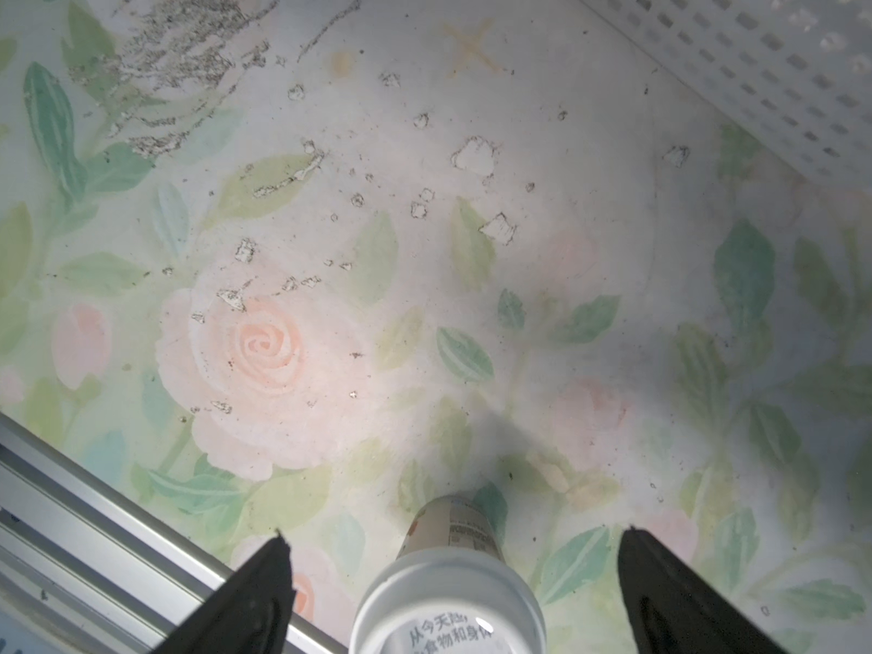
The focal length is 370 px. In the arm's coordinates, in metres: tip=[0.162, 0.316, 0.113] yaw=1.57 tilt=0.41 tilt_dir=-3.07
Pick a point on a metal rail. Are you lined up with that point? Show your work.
Metal rail: pixel (62, 509)
Going straight down, the gripper lands at: (456, 427)
Error right in the image ≈ -0.221 m
Error up in the image ≈ -0.046 m
Image right, in the arm's axes = (cos(yaw), sin(yaw)) = (cos(1.57), sin(1.57)) = (0.001, 1.000)
Image up, in the arm's axes = (-sin(yaw), cos(yaw)) = (-1.000, 0.001)
Move = error right × image right + error up × image up = -0.221 × (0.001, 1.000) + (-0.046) × (-1.000, 0.001) = (0.046, -0.221) m
New position = tip + move = (0.162, 0.316) + (0.046, -0.221) = (0.208, 0.095) m
Length of the move = √(0.046² + (-0.221)²) = 0.226 m
Lined up (within 0.02 m)? 0.226 ≥ 0.02, so no
